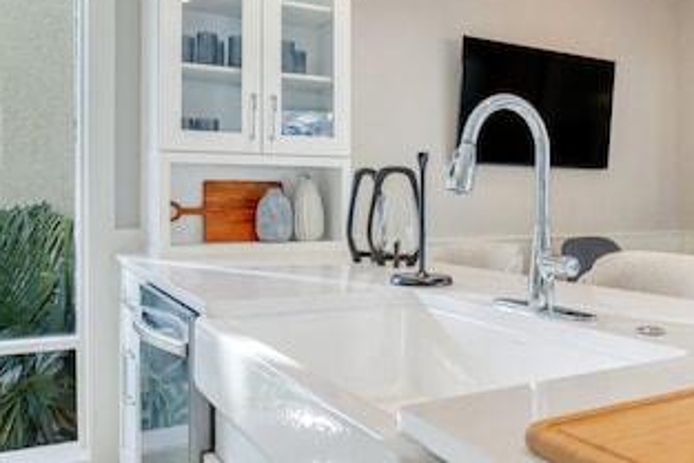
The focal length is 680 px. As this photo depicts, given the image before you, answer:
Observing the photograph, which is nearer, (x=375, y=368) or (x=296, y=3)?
(x=375, y=368)

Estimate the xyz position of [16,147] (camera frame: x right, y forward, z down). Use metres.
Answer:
(-1.27, 2.68, -0.33)

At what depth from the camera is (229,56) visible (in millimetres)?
2577

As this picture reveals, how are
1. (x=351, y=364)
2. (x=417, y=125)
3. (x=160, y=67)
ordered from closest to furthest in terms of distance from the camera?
1. (x=351, y=364)
2. (x=160, y=67)
3. (x=417, y=125)

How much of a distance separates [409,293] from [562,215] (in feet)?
8.22

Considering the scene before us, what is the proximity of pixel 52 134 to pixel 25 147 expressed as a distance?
11 cm

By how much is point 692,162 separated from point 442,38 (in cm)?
197

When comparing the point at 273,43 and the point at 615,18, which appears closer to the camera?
the point at 273,43

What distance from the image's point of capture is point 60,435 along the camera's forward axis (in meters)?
2.82

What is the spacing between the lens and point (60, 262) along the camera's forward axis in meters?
2.79

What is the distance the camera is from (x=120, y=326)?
2.65m

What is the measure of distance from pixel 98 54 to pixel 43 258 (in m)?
0.83

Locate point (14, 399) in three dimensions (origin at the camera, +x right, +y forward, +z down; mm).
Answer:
(-1291, 2762, 650)

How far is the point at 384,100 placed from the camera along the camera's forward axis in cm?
325

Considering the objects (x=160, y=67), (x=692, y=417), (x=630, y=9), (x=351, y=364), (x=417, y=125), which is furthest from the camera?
(x=630, y=9)

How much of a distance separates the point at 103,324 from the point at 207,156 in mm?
792

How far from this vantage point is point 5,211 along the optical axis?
268cm

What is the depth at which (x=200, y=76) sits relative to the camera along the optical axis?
2558 mm

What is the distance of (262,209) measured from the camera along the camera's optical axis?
277cm

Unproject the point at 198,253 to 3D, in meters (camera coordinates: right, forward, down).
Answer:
(-0.56, 2.61, 0.08)

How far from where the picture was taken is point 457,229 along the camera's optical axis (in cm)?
346

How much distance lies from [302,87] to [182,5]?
550 mm
